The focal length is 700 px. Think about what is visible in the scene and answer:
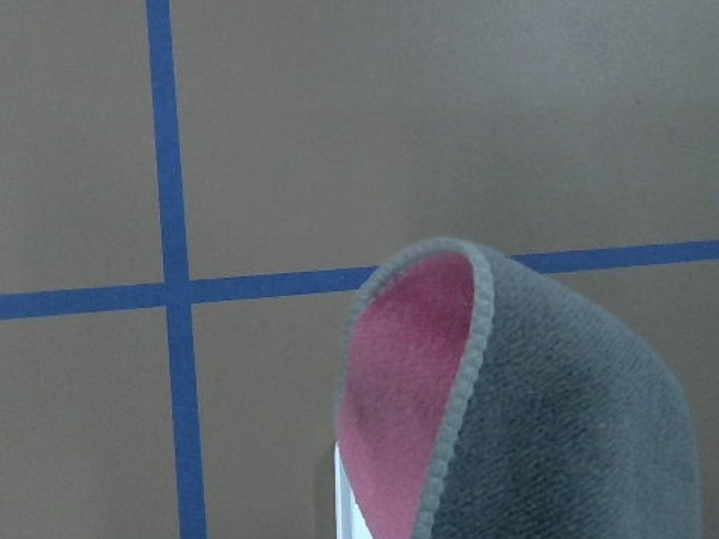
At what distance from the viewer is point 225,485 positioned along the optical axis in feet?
0.932

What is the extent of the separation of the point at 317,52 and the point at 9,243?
6.22 inches

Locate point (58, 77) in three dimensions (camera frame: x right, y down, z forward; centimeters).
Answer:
(-12.9, -8.2, 30.6)

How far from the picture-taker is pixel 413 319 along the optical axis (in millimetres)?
195

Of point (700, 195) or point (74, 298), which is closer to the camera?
point (74, 298)

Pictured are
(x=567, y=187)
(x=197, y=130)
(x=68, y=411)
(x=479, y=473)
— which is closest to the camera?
(x=479, y=473)

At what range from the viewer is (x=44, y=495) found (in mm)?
271

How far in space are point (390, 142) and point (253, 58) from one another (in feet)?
0.242

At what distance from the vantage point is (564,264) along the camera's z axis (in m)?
0.334

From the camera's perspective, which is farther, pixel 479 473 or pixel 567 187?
pixel 567 187

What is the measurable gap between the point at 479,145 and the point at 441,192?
0.105 feet

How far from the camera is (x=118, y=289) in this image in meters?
0.292

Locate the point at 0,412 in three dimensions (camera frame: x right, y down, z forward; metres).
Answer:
(-0.137, 0.055, 0.275)

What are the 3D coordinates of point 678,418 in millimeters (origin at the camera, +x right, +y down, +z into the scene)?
(92, 43, 197)

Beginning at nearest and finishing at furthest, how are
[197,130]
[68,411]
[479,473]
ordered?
1. [479,473]
2. [68,411]
3. [197,130]

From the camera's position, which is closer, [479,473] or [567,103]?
[479,473]

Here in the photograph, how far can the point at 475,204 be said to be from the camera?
33.1cm

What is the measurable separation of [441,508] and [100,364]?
17.5cm

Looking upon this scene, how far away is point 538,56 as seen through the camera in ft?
1.167

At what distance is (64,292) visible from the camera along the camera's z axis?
0.946ft

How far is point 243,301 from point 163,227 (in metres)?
0.046

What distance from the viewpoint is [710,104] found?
37.1cm

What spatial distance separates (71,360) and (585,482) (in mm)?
205
